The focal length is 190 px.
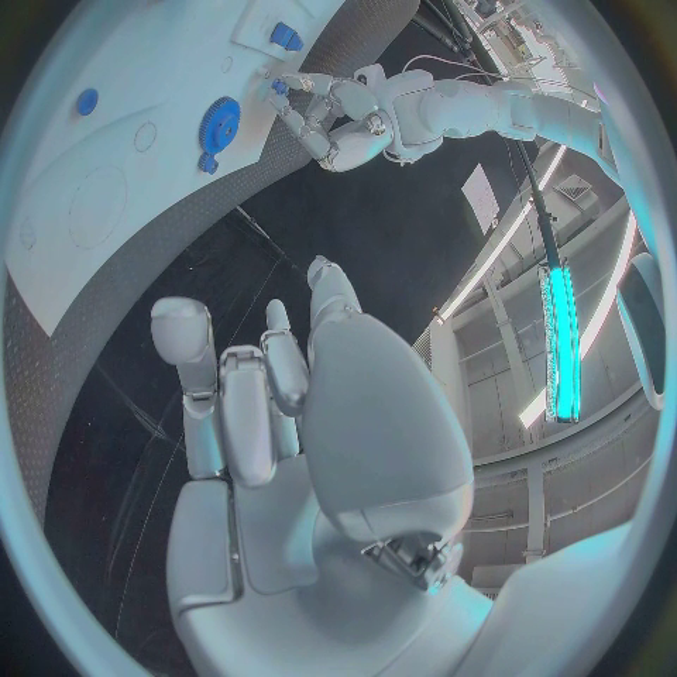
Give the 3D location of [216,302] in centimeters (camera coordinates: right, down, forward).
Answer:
(-48.4, -11.7, 70.5)

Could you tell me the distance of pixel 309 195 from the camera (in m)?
0.834

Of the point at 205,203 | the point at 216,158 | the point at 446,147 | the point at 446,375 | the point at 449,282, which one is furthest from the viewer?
the point at 446,375

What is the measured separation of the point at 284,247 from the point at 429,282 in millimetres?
828

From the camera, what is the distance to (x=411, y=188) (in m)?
0.829

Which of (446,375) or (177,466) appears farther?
(446,375)

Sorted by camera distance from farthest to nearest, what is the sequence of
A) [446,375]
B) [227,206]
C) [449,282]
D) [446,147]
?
[446,375], [449,282], [446,147], [227,206]

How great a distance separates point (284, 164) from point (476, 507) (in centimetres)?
269.5

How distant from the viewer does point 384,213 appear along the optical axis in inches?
34.62

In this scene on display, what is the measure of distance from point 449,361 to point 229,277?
8.300 feet

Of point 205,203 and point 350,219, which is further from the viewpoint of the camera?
point 350,219

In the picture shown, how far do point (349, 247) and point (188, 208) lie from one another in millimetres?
824

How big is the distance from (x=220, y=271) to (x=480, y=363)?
3167 mm

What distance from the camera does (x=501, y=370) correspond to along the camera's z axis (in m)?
1.974

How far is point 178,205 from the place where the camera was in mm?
180

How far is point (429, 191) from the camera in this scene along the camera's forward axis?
83.0cm

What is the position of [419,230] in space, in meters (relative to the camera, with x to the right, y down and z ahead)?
(0.467, -0.464, 0.912)

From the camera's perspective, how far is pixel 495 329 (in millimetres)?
2234

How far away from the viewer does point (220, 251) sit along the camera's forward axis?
2.401 feet

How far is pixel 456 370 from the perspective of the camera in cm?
233.1

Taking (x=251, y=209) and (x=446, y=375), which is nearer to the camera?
(x=251, y=209)

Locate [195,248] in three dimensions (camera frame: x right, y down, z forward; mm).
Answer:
(-578, -299, 650)

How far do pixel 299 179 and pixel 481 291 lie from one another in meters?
3.167
